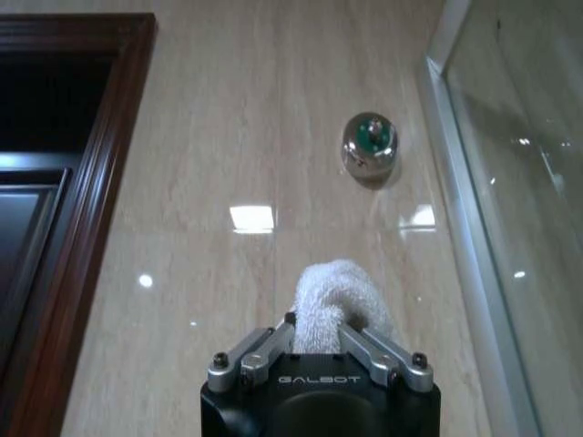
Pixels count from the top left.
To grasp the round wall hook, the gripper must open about 8.6 centimetres.
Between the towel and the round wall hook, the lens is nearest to the towel.
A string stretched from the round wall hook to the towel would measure 32.6 centimetres.
